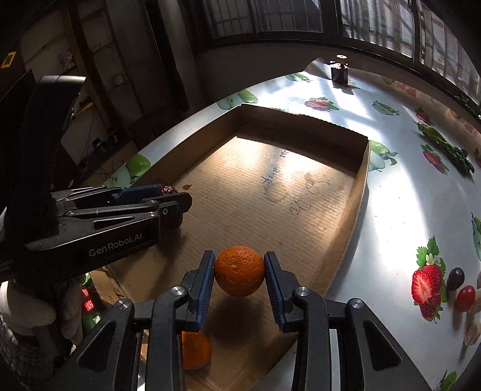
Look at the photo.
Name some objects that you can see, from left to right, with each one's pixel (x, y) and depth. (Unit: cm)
1. cardboard box: [105, 285], 12.3 cm
2. cardboard box: [263, 179], 20.1 cm

